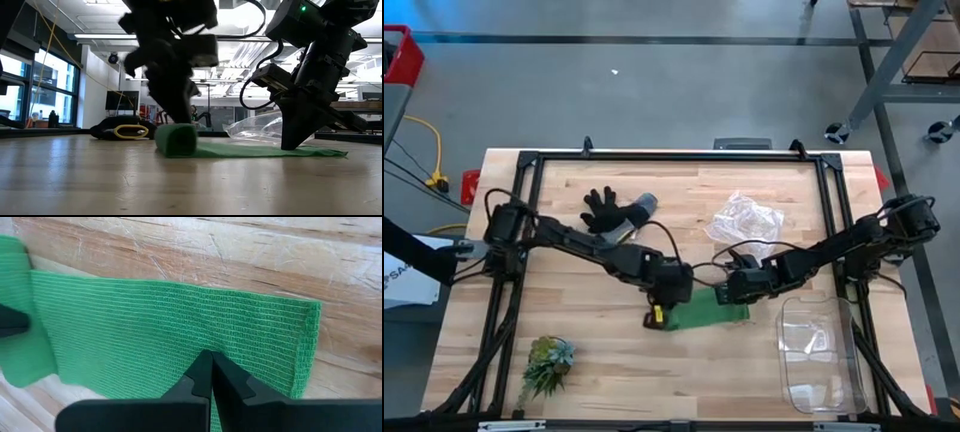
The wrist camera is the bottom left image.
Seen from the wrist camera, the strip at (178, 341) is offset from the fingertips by 19 millimeters to the left.
